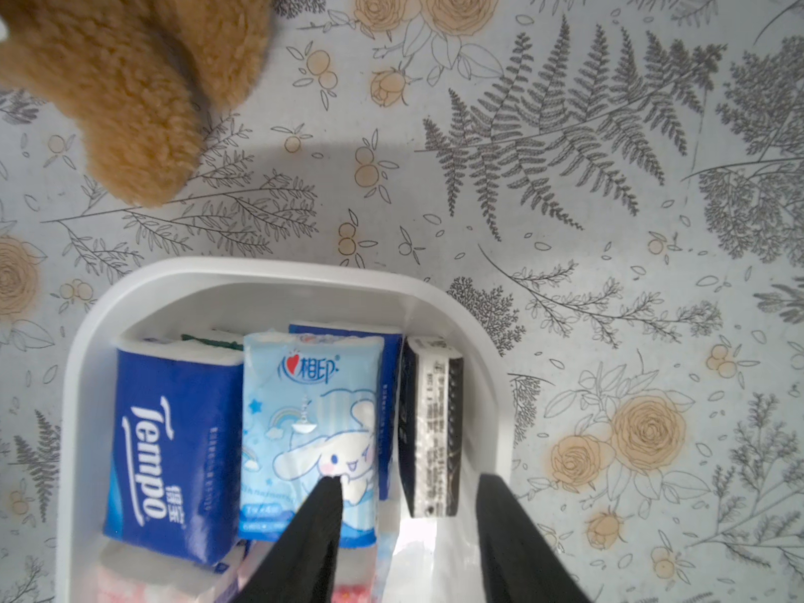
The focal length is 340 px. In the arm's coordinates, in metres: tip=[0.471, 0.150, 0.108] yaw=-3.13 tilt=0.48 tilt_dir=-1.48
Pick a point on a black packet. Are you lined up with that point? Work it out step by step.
Black packet: at (430, 422)
Where the gripper would land: (415, 440)
Gap right in the picture ≈ 0.006 m
Gap up in the picture ≈ 0.007 m
Picture right, in the arm's axes = (cos(yaw), sin(yaw)) = (cos(-3.13), sin(-3.13)) = (-1.000, -0.012)
Picture up, in the arm's axes = (-sin(yaw), cos(yaw)) = (0.012, -1.000)
Move = gap right × picture right + gap up × picture up = 0.006 × (-1.000, -0.012) + 0.007 × (0.012, -1.000) = (-0.006, -0.007) m
Target = tip + move = (0.471, 0.150) + (-0.006, -0.007) = (0.465, 0.143) m
Length of the move = √((-0.006)² + (-0.007)²) = 0.009 m
Lined up (within 0.02 m)? 0.009 < 0.02, so yes
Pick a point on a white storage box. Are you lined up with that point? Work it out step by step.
White storage box: at (88, 339)
Where the gripper would land: (415, 440)
Gap right in the picture ≈ -0.118 m
Gap up in the picture ≈ 0.037 m
Picture right, in the arm's axes = (cos(yaw), sin(yaw)) = (cos(-3.13), sin(-3.13)) = (-1.000, -0.012)
Picture up, in the arm's axes = (-sin(yaw), cos(yaw)) = (0.012, -1.000)
Move = gap right × picture right + gap up × picture up = -0.118 × (-1.000, -0.012) + 0.037 × (0.012, -1.000) = (0.118, -0.036) m
Target = tip + move = (0.471, 0.150) + (0.118, -0.036) = (0.589, 0.114) m
Length of the move = √(0.118² + (-0.036)²) = 0.123 m
Lined up (within 0.02 m)? 0.123 ≥ 0.02, so no
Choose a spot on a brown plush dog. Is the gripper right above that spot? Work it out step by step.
Brown plush dog: at (129, 89)
Where the gripper would land: (415, 440)
Gap right in the picture ≈ -0.114 m
Gap up in the picture ≈ 0.128 m
Picture right, in the arm's axes = (cos(yaw), sin(yaw)) = (cos(-3.13), sin(-3.13)) = (-1.000, -0.012)
Picture up, in the arm's axes = (-sin(yaw), cos(yaw)) = (0.012, -1.000)
Move = gap right × picture right + gap up × picture up = -0.114 × (-1.000, -0.012) + 0.128 × (0.012, -1.000) = (0.116, -0.127) m
Target = tip + move = (0.471, 0.150) + (0.116, -0.127) = (0.587, 0.023) m
Length of the move = √(0.116² + (-0.127)²) = 0.172 m
Lined up (within 0.02 m)? 0.172 ≥ 0.02, so no
